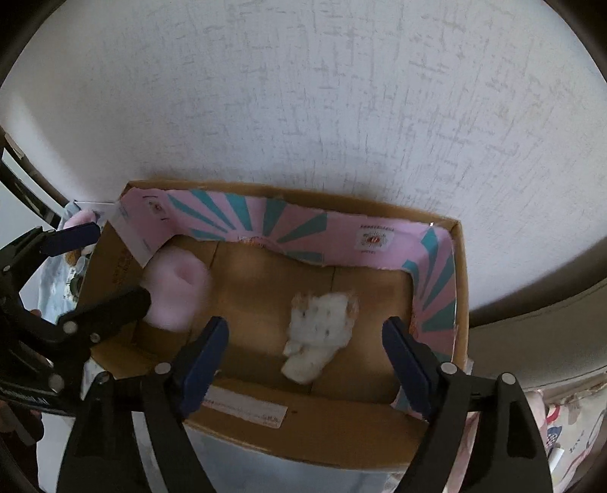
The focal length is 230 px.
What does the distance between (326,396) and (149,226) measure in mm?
241

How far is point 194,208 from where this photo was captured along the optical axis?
0.189 metres

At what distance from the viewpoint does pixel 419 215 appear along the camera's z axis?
0.463ft

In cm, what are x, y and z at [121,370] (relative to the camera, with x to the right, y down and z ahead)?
(-13.1, 8.3, 11.3)

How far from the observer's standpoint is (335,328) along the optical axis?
0.168m

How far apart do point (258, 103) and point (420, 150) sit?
0.094m

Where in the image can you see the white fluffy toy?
(321,334)

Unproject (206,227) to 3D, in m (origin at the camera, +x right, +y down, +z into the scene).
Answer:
(-0.096, -0.027, 0.213)

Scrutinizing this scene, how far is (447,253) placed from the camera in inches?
5.29

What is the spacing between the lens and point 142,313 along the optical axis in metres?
0.111

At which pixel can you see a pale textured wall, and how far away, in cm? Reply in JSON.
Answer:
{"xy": [304, 95], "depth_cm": 9.9}

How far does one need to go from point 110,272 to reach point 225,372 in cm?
14.7

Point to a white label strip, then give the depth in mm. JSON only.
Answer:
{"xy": [247, 410], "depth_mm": 116}

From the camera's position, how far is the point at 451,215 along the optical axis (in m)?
0.148

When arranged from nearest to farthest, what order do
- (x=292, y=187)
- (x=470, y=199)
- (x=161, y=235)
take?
(x=470, y=199)
(x=292, y=187)
(x=161, y=235)

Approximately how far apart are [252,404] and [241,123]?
17.7cm

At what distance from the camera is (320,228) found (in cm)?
17.0

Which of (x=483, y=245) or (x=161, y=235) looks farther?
(x=161, y=235)

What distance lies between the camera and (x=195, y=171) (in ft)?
0.567

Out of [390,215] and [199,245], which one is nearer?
[390,215]
